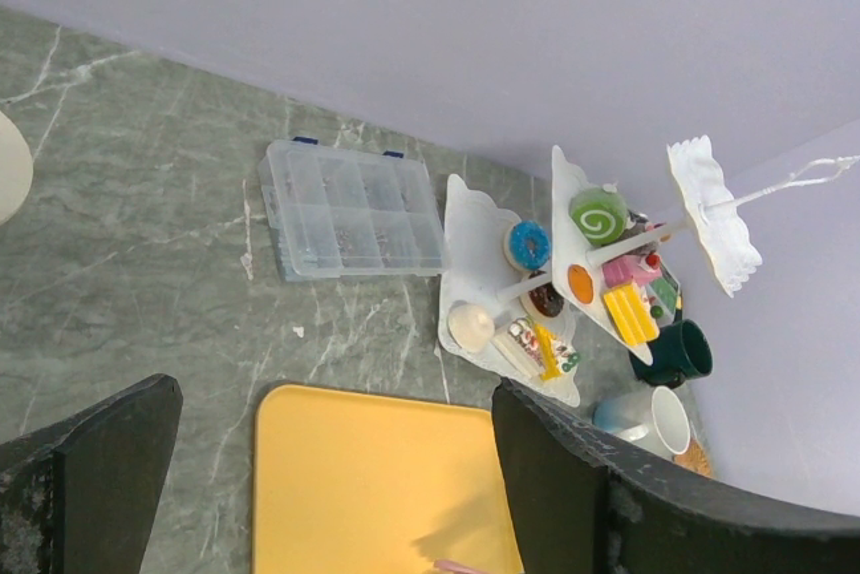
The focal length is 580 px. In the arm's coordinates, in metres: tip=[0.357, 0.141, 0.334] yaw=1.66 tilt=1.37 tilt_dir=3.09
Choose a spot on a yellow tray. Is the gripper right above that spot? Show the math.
Yellow tray: pixel (378, 472)
Where the gripper would land: (87, 507)
Error right in the image ≈ 0.250 m
Error up in the image ≈ 0.052 m
Image right, in the arm's axes = (cos(yaw), sin(yaw)) = (cos(1.66), sin(1.66)) = (-0.089, 0.996)
Image up, in the arm's axes = (-sin(yaw), cos(yaw)) = (-0.996, -0.089)
Move = error right · image right + error up · image up = 0.250 · (-0.089, 0.996) + 0.052 · (-0.996, -0.089) = (-0.074, 0.244) m
Goal = tip + move = (0.357, 0.141) + (-0.074, 0.244) = (0.283, 0.385) m
Length of the move = √((-0.074)² + 0.244²) = 0.255 m
Lined up (within 0.02 m)? 0.255 ≥ 0.02, so no
